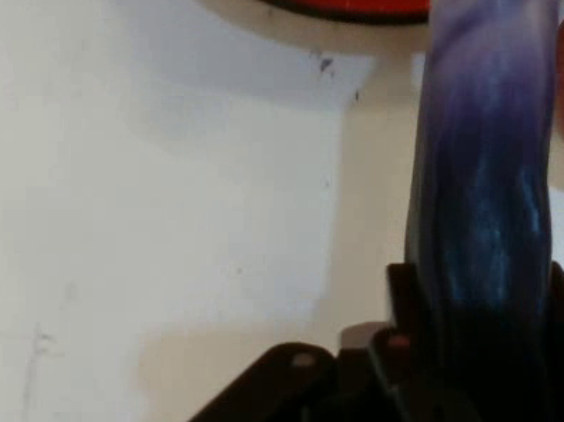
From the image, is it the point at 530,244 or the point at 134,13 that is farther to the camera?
the point at 134,13

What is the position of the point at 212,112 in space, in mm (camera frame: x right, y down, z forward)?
(-27, -39, 334)

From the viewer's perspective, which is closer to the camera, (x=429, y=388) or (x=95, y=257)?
(x=429, y=388)

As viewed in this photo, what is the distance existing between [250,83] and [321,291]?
8.6 centimetres

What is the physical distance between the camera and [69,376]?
332 mm

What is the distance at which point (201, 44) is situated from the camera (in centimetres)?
33.9

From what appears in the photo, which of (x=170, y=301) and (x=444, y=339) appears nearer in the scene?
(x=444, y=339)

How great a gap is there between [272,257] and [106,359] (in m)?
0.07

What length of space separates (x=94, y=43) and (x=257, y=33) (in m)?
0.07

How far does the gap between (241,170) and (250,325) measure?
0.194ft

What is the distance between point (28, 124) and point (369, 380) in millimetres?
248

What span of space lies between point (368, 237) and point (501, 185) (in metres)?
0.17

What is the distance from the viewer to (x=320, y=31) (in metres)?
0.33

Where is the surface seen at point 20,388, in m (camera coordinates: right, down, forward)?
(-0.098, 0.067, 0.335)

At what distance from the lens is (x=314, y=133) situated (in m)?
0.33

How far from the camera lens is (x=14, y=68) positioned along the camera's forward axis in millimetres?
352

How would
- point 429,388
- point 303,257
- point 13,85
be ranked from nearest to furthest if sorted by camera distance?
point 429,388 < point 303,257 < point 13,85

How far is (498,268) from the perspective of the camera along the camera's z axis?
0.15 metres

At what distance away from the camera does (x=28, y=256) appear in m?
0.34

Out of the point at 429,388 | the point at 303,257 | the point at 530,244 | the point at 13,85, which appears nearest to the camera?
the point at 429,388

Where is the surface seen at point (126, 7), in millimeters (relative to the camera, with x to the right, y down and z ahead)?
(-63, -83, 347)

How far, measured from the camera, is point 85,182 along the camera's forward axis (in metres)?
0.34

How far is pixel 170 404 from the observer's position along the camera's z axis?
324 mm
